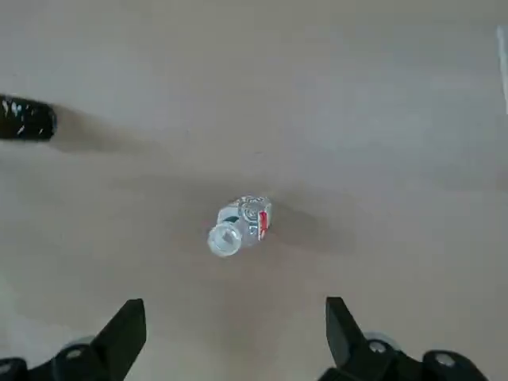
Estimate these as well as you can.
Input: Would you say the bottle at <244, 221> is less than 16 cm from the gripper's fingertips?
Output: no
